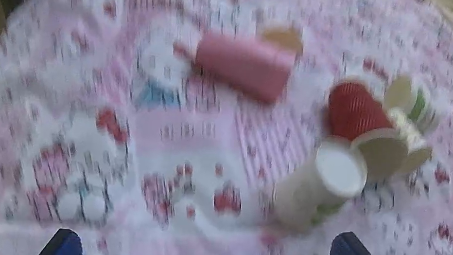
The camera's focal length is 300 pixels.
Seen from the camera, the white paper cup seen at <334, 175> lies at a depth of 8.9 in.
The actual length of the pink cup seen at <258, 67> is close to 4.6 in.
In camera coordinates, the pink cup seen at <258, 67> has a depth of 13.6 in.
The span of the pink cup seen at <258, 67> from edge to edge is 2.7 in.
